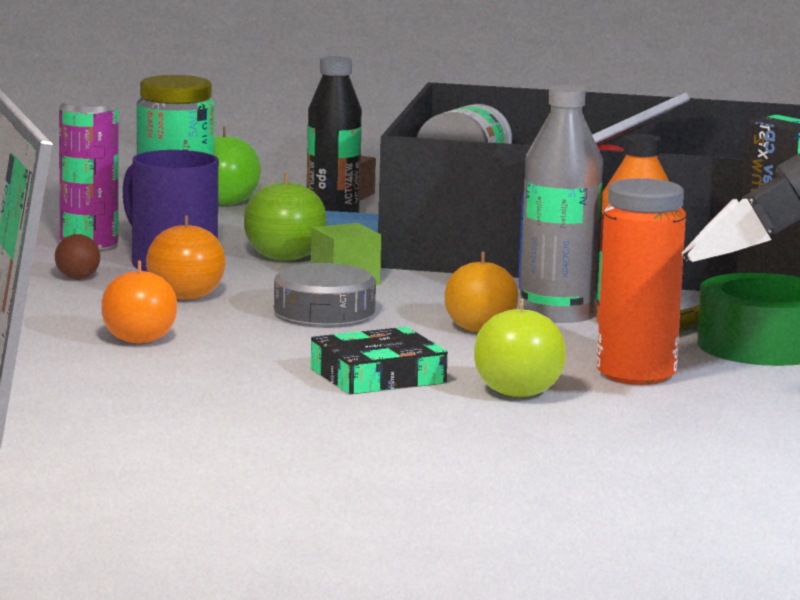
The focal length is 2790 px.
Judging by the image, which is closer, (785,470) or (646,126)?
(785,470)

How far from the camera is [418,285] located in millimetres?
2439

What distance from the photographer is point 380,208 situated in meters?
2.477

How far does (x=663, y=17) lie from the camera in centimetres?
382.5

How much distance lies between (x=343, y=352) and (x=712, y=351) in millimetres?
317

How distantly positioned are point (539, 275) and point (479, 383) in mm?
194

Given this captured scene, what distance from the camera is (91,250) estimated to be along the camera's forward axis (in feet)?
7.903

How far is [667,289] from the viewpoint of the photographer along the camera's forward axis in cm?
215.1

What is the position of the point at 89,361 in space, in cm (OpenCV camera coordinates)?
(-24.4, 4.8, 219.2)

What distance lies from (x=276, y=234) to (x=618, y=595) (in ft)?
2.653

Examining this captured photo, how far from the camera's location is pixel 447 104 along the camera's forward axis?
2705 mm

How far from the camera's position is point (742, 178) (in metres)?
2.415

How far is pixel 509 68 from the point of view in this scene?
3432mm

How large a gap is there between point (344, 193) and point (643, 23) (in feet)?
4.076

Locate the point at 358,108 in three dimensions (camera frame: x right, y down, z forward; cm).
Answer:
(-3.9, -18.0, 261.6)

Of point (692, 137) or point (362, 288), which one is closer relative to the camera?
point (362, 288)

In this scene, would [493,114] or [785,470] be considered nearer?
[785,470]

